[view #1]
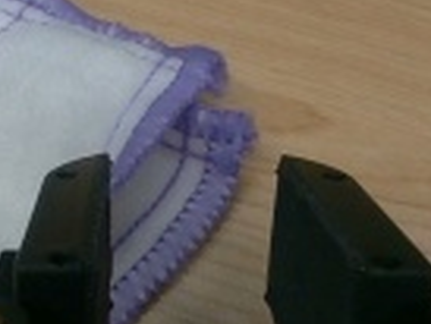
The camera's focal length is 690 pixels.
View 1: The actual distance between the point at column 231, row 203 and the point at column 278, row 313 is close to 0.046 metres.
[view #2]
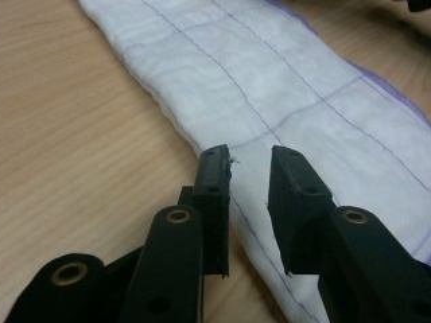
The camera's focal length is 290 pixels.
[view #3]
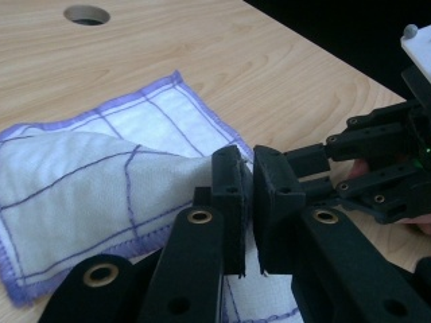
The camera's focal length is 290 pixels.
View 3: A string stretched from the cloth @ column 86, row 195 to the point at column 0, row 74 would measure 0.178 metres.
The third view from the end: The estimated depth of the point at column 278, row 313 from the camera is 0.095 metres.
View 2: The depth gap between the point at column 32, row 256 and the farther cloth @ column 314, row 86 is 0.068 metres.
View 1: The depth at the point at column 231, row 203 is 0.139 metres.
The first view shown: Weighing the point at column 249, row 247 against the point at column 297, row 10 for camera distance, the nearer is the point at column 249, row 247.
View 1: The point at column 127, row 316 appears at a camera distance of 0.122 metres.
